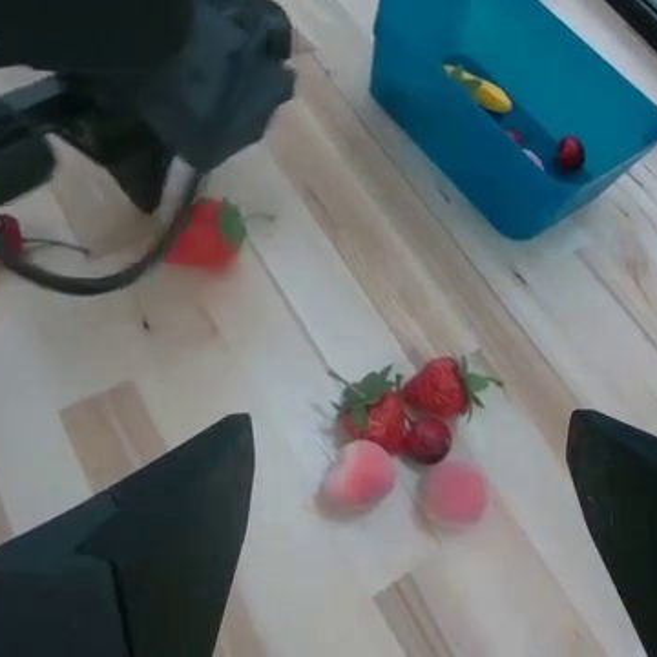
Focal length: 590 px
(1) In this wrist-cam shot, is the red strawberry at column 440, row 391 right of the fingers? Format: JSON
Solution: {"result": true}
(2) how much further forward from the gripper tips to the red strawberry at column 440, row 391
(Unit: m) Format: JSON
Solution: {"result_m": 0.184}
